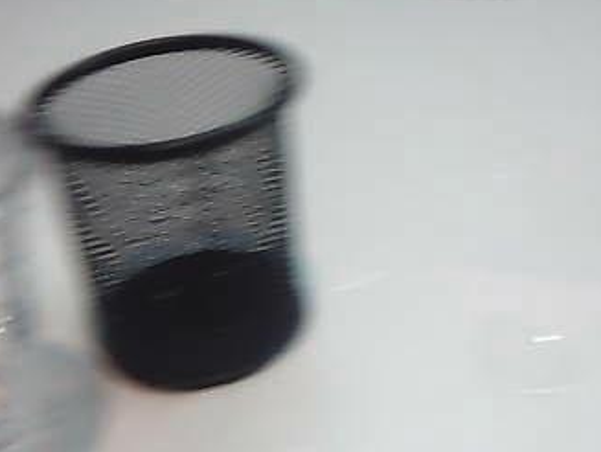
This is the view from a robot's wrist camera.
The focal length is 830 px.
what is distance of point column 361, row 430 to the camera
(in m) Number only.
0.277
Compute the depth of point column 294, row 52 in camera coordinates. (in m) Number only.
0.565
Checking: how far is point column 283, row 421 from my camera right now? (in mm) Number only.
284
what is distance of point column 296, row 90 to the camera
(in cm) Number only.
51.4
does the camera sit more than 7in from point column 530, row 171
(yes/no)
yes
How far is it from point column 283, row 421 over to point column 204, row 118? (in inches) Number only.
4.4
